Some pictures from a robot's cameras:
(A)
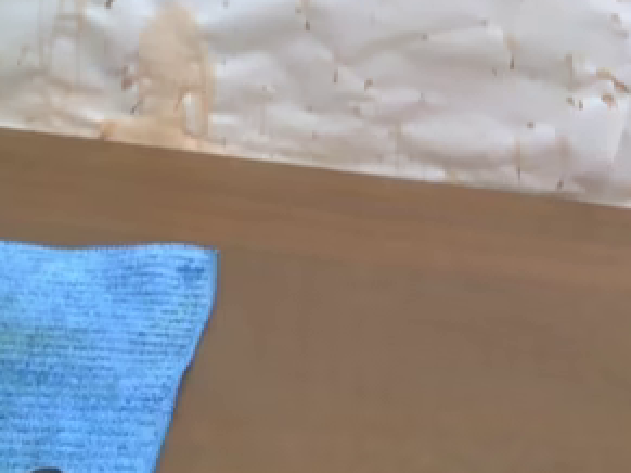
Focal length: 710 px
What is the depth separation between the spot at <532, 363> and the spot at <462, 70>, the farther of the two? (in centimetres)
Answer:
18.1
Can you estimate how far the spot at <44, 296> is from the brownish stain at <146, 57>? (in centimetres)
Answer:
25.5
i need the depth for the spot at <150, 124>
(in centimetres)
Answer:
62.1
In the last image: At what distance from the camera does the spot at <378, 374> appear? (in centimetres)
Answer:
38.5
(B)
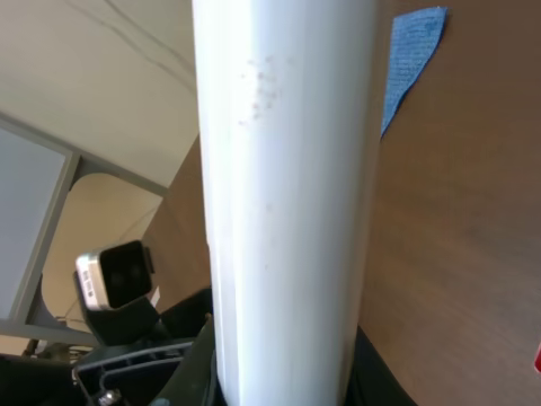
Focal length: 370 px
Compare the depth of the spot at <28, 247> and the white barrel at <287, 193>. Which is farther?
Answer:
spot at <28, 247>
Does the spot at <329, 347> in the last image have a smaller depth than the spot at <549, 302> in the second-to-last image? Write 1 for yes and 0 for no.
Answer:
1
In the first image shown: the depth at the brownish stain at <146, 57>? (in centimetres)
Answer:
59.5
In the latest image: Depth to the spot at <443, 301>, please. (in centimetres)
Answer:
32.4
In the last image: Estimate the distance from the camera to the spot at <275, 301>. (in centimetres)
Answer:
6.1
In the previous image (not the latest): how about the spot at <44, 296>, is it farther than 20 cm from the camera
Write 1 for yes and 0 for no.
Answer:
1
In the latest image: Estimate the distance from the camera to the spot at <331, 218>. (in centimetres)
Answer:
5.7
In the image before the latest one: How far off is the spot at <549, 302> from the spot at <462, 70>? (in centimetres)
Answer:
22.3
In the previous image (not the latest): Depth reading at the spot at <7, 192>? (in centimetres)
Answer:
52.0
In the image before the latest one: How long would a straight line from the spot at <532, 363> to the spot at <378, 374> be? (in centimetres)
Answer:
9.6
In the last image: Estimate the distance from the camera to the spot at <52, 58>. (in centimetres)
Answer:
113.0
